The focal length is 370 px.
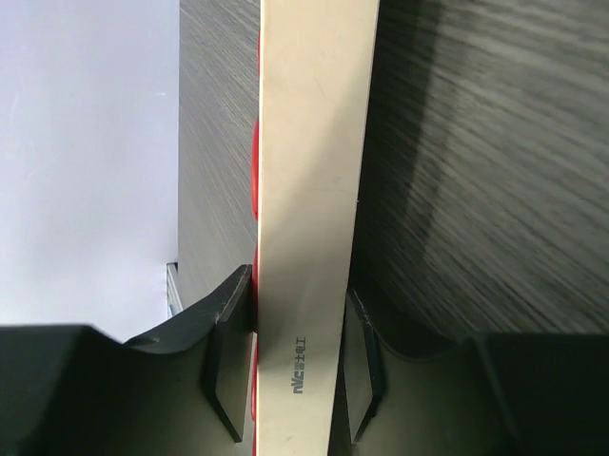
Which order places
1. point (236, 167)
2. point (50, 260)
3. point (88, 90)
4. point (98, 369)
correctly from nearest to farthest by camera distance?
point (98, 369) < point (236, 167) < point (88, 90) < point (50, 260)

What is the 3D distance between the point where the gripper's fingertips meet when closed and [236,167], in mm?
123

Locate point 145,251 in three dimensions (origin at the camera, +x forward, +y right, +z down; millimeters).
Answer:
(552, -239, 35)

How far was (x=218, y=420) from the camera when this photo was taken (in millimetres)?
81

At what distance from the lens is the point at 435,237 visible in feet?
0.356

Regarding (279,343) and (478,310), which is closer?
(478,310)

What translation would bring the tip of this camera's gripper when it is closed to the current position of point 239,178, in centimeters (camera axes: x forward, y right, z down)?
(9.9, -4.2, -5.1)

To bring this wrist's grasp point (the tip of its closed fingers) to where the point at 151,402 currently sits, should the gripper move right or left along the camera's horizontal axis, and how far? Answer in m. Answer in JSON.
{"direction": "left", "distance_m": 0.019}

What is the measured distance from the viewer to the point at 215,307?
95 mm

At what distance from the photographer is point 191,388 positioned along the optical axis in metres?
0.062

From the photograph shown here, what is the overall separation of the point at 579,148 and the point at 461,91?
32 mm

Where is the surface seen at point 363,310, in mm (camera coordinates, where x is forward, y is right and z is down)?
(94, 15, 21)

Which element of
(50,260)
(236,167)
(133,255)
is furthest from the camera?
(133,255)

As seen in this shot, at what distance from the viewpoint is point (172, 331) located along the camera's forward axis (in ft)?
0.254

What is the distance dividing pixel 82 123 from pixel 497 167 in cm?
43.3

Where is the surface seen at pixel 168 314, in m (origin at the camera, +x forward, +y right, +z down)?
(0.649, -0.240, 0.153)

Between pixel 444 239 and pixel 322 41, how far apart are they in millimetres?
62

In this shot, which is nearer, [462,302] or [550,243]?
[550,243]

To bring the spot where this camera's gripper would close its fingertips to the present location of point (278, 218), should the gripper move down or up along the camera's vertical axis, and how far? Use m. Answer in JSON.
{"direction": "up", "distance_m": 0.021}

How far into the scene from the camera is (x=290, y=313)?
118 mm

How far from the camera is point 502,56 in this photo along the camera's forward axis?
0.083 meters

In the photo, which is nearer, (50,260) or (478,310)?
(478,310)

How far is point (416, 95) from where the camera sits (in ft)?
0.351

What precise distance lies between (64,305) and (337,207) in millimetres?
594

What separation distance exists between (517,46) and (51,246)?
0.553 m

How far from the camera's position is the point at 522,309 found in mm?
88

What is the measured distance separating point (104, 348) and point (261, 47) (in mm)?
78
